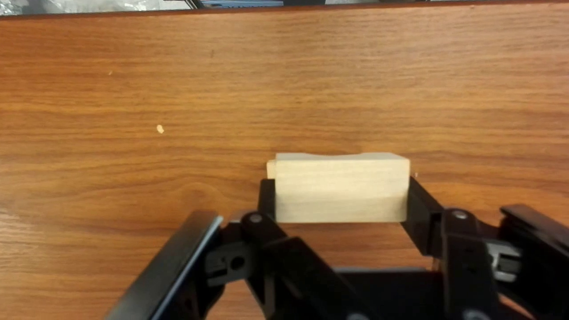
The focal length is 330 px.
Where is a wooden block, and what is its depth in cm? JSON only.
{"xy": [342, 190], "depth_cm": 15.2}
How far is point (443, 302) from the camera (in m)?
0.076
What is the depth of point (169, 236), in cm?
22.1
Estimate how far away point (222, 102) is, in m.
0.210
